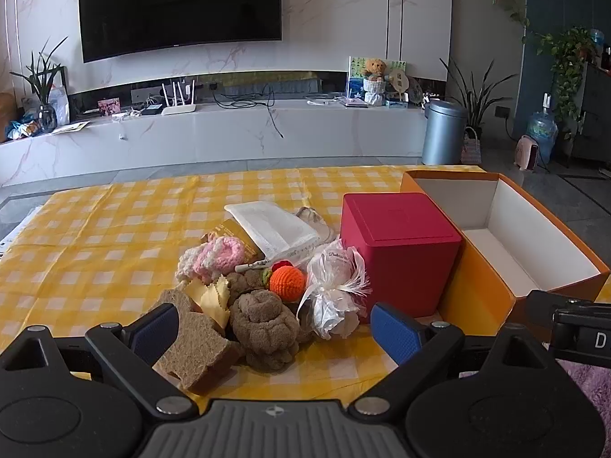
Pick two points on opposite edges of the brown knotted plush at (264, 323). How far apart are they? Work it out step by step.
Real size ≈ 8.9 cm
Edge pixels: (250, 292), (283, 367)
Size in pixels = √((283 - 250)² + (367 - 292)²) = 82 px
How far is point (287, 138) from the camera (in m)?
1.886
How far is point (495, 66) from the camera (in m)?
1.919
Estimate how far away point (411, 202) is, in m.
0.407
